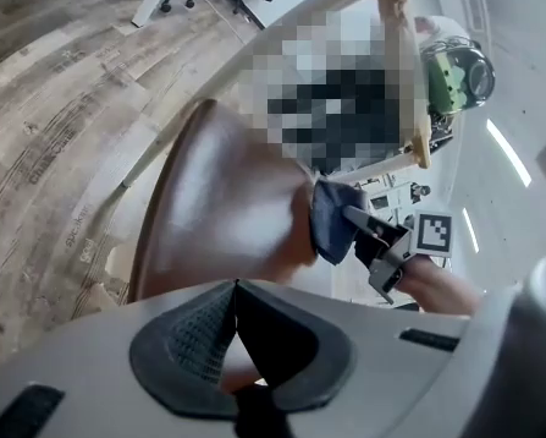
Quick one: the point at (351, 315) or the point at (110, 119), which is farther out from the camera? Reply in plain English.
In this photo, of the point at (110, 119) and the point at (351, 315), the more distant one is the point at (110, 119).
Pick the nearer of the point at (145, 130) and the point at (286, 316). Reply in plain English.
Comparing how far the point at (145, 130) and the point at (286, 316) are from the camera, the nearer is the point at (286, 316).
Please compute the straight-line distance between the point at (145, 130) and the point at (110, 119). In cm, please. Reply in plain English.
The direct distance between the point at (145, 130) and the point at (110, 119) works out to 12.4 centimeters.
